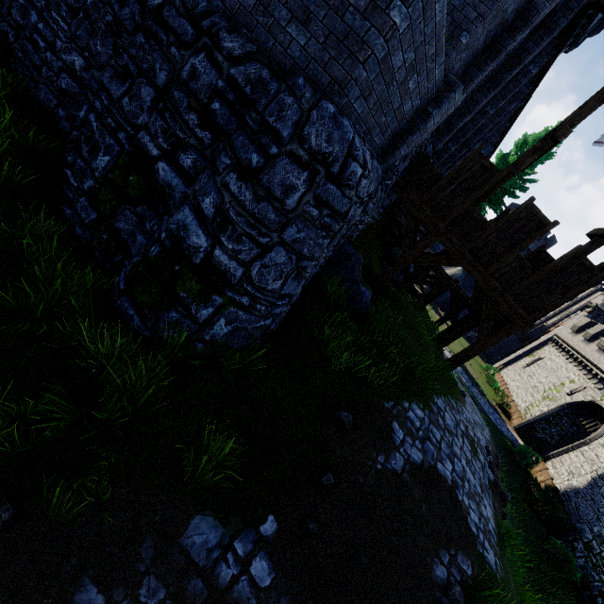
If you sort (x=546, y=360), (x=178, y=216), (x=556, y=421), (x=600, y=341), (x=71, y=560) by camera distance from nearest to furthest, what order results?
(x=71, y=560) < (x=178, y=216) < (x=556, y=421) < (x=600, y=341) < (x=546, y=360)

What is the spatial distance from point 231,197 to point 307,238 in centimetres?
124

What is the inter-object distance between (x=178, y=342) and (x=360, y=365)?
395 centimetres

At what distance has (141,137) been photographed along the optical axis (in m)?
5.11

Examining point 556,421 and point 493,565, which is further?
point 556,421

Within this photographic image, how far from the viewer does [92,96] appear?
5551mm

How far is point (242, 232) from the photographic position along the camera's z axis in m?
4.36

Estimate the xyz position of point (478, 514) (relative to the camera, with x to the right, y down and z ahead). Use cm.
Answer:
(366, 440, 625)

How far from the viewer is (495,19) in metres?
7.46

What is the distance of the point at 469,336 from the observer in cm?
4422

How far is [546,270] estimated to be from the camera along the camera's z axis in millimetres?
8922

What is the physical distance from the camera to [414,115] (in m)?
6.68

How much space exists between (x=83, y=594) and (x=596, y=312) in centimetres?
5343

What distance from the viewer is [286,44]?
4430 mm

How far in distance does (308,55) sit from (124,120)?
3380 mm

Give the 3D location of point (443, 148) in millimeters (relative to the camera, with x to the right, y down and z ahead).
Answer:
(6760, -7347, 14469)

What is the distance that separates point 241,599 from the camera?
11.2 feet

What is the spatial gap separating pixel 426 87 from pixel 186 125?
4.61m

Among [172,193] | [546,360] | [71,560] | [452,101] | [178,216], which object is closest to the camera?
[71,560]

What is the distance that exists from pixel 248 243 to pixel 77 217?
12.1 ft

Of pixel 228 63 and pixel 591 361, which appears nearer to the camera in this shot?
pixel 228 63

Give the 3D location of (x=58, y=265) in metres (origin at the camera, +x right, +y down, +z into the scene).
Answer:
(-3.58, -0.53, 4.44)

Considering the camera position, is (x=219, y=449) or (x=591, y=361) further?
(x=591, y=361)
